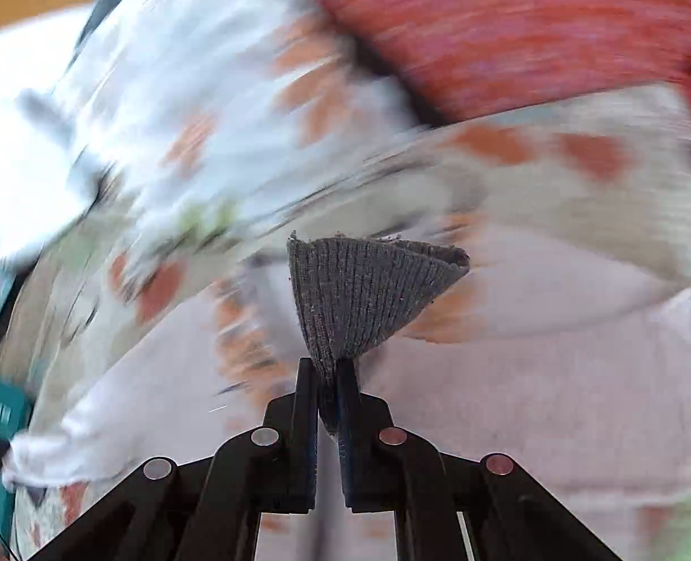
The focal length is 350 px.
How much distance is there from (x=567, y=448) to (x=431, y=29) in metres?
0.442

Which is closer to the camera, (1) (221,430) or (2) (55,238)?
(1) (221,430)

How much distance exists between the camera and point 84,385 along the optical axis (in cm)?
36.7

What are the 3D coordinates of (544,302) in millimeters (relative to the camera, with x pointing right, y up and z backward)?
(150, -17, -230)

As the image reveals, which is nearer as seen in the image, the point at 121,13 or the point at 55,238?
the point at 121,13

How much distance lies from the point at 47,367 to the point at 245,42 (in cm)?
58.9

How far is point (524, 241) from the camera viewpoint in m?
0.269

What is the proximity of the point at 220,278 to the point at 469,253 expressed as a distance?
27.8 centimetres

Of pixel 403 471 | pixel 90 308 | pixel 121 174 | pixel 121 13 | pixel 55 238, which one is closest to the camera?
pixel 403 471

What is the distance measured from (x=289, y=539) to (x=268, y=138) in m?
0.382

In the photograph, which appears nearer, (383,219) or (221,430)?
(221,430)

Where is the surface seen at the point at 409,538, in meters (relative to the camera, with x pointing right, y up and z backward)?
(0.012, -0.045, -0.048)

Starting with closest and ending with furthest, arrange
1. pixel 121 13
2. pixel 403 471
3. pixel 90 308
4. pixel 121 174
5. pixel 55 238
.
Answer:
pixel 403 471, pixel 121 13, pixel 121 174, pixel 90 308, pixel 55 238

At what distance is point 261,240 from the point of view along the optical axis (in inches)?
15.63

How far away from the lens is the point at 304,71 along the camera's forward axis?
0.314m

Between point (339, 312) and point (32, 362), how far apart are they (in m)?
0.654

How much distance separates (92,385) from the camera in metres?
0.363

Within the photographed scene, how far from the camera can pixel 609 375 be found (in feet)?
0.555

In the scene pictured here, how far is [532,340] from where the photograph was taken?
21.6 cm

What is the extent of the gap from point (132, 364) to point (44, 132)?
544 mm

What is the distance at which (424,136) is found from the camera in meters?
0.400

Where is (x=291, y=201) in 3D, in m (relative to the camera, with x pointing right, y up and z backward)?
(-0.063, 0.094, -0.402)

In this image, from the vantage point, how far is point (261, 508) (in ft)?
0.203
